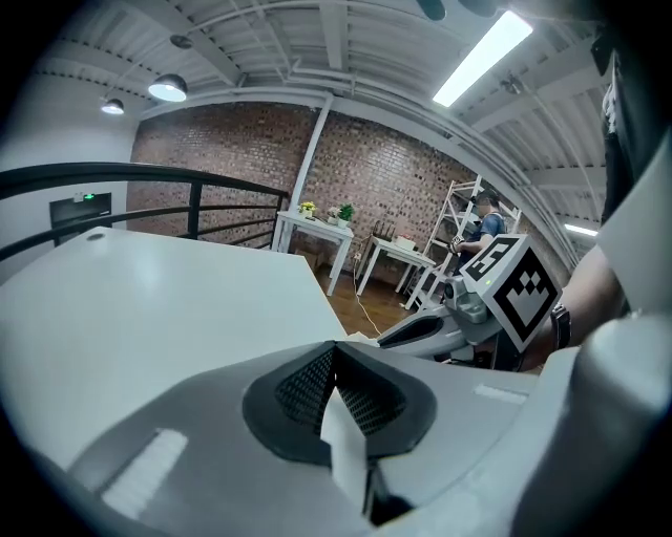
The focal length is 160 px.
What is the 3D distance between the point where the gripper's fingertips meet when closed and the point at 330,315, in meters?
0.209

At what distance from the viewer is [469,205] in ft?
5.141

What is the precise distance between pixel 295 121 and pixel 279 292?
277.5cm

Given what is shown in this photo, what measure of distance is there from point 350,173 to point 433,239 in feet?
5.294

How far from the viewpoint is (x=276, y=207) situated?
204.4 cm

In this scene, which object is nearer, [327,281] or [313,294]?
[313,294]

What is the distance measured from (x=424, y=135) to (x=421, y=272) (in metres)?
2.185

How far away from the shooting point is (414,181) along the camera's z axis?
2.077m

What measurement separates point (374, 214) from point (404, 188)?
614 millimetres

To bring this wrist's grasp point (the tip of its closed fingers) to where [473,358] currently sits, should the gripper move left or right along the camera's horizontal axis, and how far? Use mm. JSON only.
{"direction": "right", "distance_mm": 103}

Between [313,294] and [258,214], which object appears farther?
[258,214]

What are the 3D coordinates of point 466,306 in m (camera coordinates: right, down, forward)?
(0.109, 0.034, 0.110)

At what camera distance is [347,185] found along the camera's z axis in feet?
7.084

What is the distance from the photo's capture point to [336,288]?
2086 millimetres

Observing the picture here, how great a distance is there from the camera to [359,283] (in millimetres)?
2391

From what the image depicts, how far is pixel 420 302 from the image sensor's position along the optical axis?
2130mm

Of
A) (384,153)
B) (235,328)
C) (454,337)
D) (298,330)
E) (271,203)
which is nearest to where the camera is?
(454,337)

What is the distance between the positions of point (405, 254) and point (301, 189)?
164.4 cm

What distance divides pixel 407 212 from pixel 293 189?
1.771 m

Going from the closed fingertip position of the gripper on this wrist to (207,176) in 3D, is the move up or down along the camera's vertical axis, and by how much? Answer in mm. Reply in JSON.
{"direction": "up", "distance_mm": 628}

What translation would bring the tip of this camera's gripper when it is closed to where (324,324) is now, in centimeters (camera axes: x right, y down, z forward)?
(-3.1, 5.5, 17.5)

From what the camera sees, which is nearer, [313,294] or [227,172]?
[313,294]

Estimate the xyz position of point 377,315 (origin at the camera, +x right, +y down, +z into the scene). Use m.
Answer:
(0.482, 0.585, 1.817)

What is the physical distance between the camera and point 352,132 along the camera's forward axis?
1.897 meters

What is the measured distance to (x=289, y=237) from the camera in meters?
2.118

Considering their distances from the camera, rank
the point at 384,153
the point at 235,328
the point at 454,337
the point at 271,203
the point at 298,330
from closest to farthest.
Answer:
the point at 454,337
the point at 235,328
the point at 298,330
the point at 384,153
the point at 271,203

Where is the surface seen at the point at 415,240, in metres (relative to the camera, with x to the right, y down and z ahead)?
(1.250, -0.412, 2.370)
